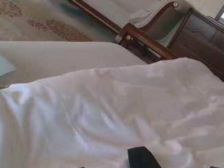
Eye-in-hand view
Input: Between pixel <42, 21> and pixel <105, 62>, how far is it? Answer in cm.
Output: 166.5 cm.
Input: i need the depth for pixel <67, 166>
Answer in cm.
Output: 42.1 cm.
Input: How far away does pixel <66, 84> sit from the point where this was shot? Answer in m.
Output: 0.541 m.
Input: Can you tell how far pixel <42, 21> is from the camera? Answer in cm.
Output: 287.1 cm.
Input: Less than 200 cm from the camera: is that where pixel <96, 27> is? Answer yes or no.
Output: No.
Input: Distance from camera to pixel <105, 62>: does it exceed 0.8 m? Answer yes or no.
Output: Yes.
